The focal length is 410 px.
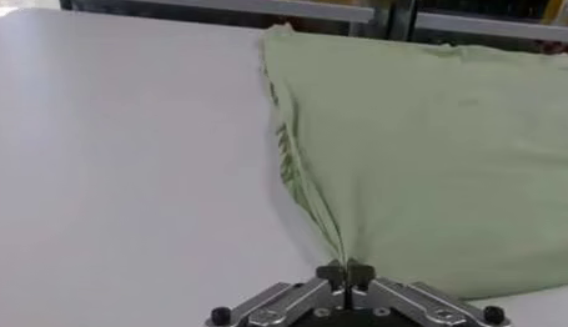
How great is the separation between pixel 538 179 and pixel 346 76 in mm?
234

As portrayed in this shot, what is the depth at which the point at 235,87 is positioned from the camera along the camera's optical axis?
1.433 ft

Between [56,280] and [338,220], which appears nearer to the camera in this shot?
[56,280]

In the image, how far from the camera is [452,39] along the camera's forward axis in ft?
4.33

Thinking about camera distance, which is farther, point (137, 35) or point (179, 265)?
point (137, 35)

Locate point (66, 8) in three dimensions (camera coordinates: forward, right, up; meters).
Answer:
(1.284, -0.643, 0.462)

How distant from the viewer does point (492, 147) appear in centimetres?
36.9

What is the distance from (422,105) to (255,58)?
0.21 m

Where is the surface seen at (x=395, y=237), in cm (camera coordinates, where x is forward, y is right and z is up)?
(26.1, 7.3, -4.8)

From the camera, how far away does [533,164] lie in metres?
0.35

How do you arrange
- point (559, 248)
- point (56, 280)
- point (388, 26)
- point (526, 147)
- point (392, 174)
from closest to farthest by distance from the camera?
point (56, 280)
point (559, 248)
point (392, 174)
point (526, 147)
point (388, 26)

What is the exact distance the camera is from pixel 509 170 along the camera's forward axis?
0.34 meters

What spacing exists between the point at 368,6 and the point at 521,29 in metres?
0.45

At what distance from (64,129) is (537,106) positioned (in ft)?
1.61

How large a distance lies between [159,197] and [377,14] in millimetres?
937

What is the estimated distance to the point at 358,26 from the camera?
118.0cm

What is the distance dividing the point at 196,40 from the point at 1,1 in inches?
55.44

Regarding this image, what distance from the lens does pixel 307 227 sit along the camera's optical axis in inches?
10.64

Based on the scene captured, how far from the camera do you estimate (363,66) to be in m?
0.51

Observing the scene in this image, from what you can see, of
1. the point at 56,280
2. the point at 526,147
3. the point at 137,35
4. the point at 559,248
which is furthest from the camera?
the point at 137,35

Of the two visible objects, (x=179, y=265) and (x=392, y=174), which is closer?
(x=179, y=265)

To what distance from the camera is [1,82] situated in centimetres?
39.8

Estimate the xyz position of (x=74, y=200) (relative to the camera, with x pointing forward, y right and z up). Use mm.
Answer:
(277, -135, -24)
